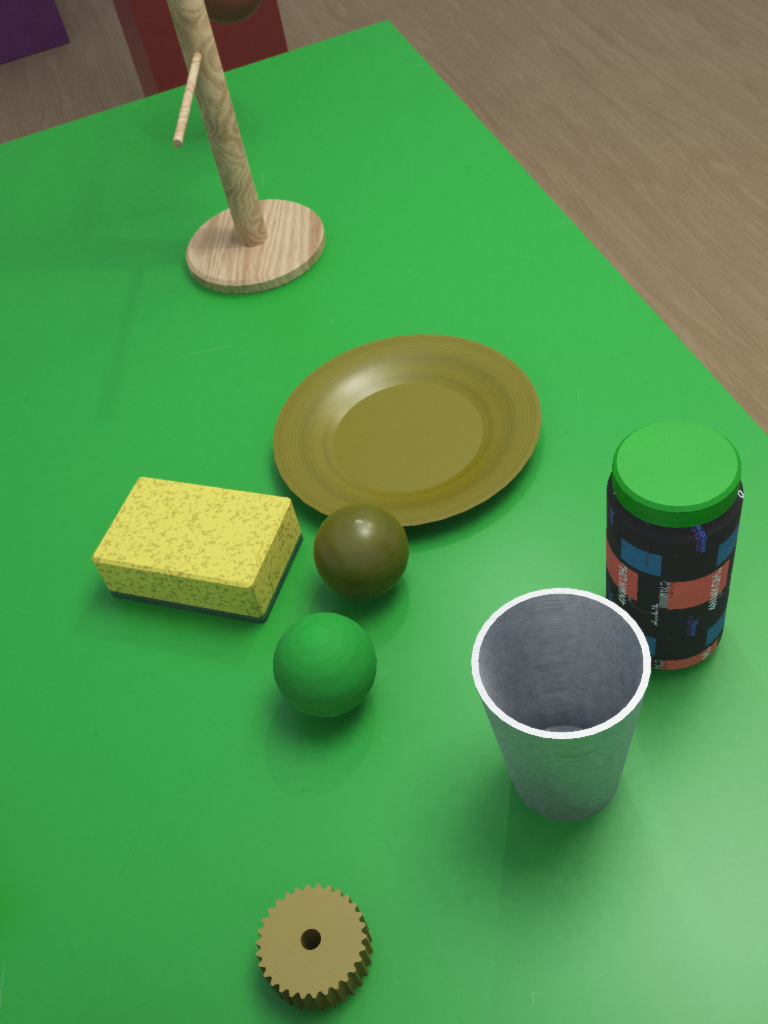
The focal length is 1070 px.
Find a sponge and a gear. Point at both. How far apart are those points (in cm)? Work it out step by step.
Sponge: pixel (200, 549), depth ≈ 64.1 cm
Gear: pixel (323, 963), depth ≈ 49.1 cm
Gap across the image ≈ 20.1 cm
Depth gap = 64.1 − 49.1 = 15.0 cm
Distance = √(gap across the image² + depth gap²) = √(20.1² + 15.0²) = 25.1 cm
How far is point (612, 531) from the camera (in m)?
0.53
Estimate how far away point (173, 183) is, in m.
0.99
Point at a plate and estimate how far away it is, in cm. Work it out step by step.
Position in the image: (408, 428)
Edges: (280, 411), (534, 445)
Span in the image = √((534 − 280)² + (445 − 411)²) = 256 px
Actual span ≈ 18.0 cm
Depth = focal length × actual span / span in the image = 1070 × 18.0 / 256 = 75.2 cm
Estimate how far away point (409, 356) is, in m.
0.77
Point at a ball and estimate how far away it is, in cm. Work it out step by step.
Position in the image: (361, 551)
Edges: (361, 503), (361, 598)
Span in the image = 598 − 503 = 95 px
Actual span ≈ 5.5 cm
Depth = focal length × actual span / span in the image = 1070 × 5.5 / 95 = 61.9 cm
